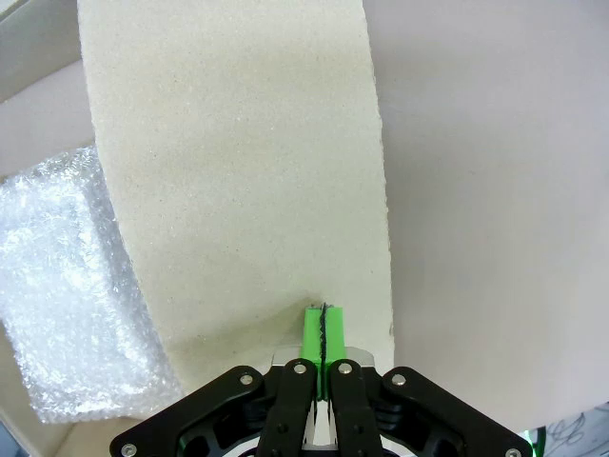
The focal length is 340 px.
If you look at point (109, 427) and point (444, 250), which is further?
point (109, 427)

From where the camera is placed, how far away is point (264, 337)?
0.472 feet

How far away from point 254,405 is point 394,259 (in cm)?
14.9

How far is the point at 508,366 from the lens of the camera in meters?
0.25

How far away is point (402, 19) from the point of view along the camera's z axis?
0.17m

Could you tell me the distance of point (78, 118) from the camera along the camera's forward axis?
19.7 cm

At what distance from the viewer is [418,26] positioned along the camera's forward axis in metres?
0.17

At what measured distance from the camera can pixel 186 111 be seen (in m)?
0.11

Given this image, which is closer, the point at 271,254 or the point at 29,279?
the point at 271,254

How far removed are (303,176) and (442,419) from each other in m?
0.09

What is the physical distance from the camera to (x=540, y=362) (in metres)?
0.24

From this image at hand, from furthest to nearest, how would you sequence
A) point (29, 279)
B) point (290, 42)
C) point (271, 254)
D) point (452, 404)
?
1. point (29, 279)
2. point (271, 254)
3. point (290, 42)
4. point (452, 404)

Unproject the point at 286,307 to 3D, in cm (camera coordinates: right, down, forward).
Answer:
(-0.8, 2.9, 14.0)

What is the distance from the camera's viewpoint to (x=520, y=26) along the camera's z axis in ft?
0.51

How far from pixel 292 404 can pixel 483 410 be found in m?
0.28

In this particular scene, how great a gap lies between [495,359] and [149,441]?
267 millimetres

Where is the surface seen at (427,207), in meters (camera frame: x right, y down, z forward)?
(0.076, -0.018, 0.205)

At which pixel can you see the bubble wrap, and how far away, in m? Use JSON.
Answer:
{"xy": [68, 285], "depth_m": 0.230}
